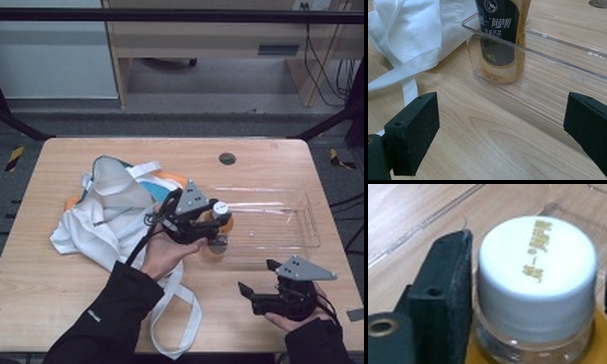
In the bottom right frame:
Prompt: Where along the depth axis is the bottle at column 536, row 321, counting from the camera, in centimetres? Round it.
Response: I'd estimate 9cm.

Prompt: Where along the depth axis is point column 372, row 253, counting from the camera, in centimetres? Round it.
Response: I'd estimate 35cm.

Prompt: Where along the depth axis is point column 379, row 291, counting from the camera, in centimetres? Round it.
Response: I'd estimate 32cm.

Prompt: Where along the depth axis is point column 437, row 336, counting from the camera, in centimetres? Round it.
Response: I'd estimate 8cm.

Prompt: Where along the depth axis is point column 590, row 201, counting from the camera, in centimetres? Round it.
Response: I'd estimate 38cm.

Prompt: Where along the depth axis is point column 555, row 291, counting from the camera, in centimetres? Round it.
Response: I'd estimate 8cm.

